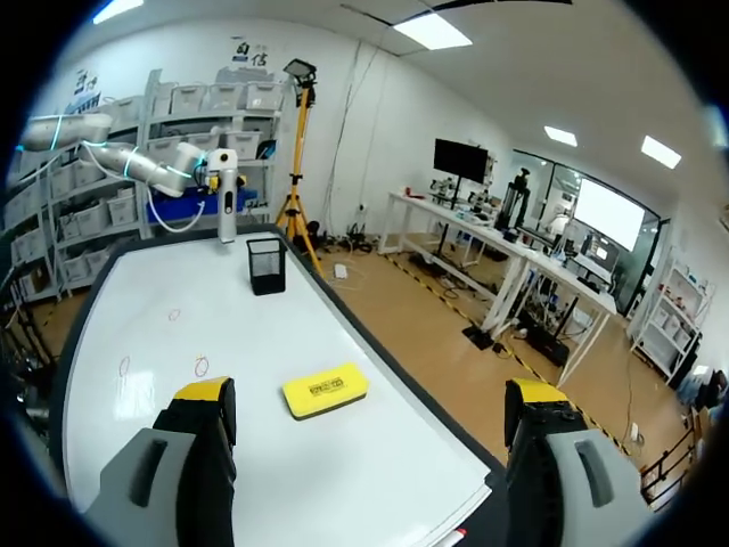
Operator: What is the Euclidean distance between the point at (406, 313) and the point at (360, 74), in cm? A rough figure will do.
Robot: The distance is about 273 cm.
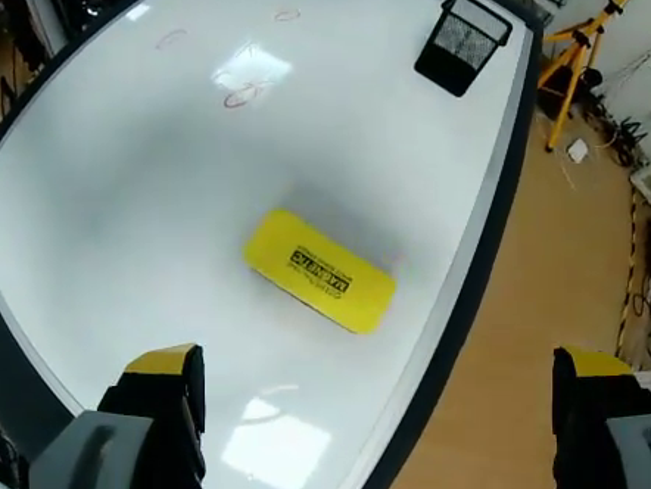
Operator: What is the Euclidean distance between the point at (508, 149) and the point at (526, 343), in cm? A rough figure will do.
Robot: The distance is about 111 cm.
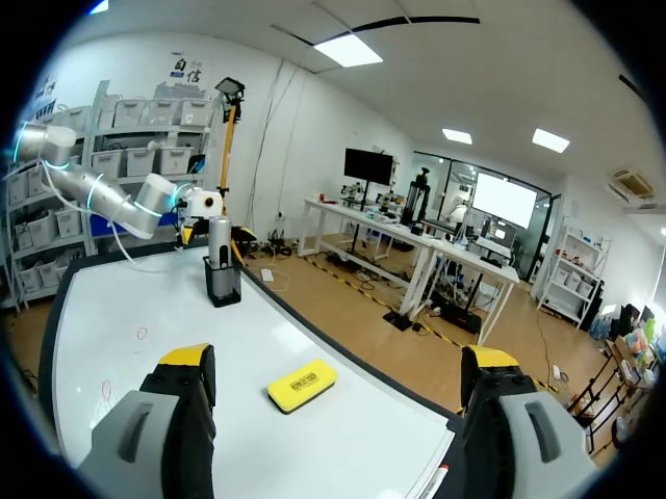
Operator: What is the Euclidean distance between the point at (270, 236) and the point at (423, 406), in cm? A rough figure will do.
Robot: The distance is about 298 cm.
